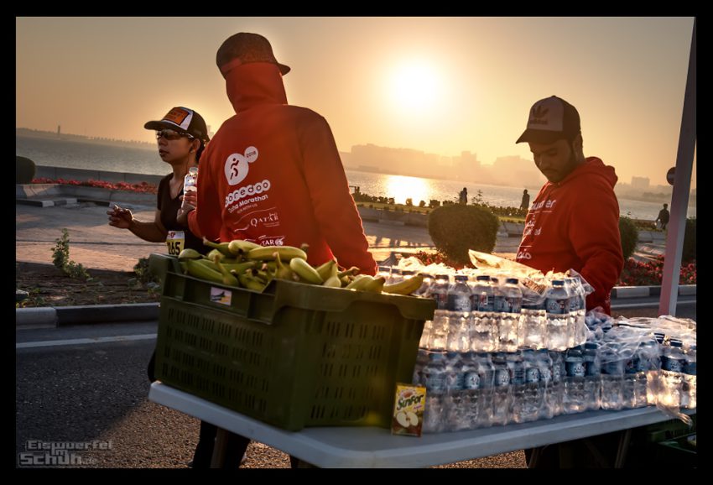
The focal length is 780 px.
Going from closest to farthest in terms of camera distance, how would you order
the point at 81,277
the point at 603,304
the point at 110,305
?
the point at 603,304
the point at 110,305
the point at 81,277

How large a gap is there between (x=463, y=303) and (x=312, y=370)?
0.79m

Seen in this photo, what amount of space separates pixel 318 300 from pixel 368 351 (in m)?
0.36

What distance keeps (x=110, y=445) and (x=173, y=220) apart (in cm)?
199

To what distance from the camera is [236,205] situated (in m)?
3.71

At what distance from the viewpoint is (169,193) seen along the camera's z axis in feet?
16.6

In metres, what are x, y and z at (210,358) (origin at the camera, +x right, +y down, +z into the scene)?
(-0.55, 0.44, 2.95)

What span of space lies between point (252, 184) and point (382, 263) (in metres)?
13.3

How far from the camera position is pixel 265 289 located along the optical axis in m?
2.69

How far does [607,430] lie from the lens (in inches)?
136

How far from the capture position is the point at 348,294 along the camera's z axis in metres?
2.69

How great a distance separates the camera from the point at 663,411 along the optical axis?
381cm

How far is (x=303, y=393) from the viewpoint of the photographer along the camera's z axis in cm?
267

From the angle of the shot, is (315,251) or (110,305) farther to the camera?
(110,305)

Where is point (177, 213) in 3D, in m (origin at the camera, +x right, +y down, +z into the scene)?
(-1.11, -0.18, 4.88)

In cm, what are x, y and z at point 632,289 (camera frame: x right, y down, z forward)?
(628, 108, 1788)

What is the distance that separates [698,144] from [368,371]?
2.77 m

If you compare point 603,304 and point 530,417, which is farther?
point 603,304

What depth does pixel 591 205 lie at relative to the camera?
432 centimetres

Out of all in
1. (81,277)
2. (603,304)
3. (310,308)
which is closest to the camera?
(310,308)

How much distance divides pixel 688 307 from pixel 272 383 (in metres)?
15.8

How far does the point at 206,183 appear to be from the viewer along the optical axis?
4047 millimetres

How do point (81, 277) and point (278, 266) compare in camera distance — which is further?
point (81, 277)
